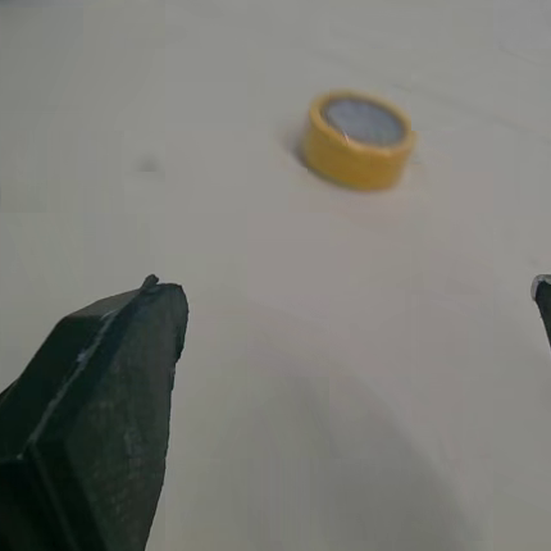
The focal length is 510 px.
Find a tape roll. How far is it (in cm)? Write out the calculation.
Pixel: (358, 137)
Opposite edges: (309, 123), (406, 158)
Span in the image = sqrt((406 - 309)**2 + (158 - 123)**2) = 103 px
Physical span ~ 4.3 cm
Depth = focal length * physical span / span in the image = 510 * 4.3 / 103 = 21.3 cm
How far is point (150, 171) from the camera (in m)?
0.182
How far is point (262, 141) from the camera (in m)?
0.218
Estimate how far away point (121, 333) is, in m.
0.069
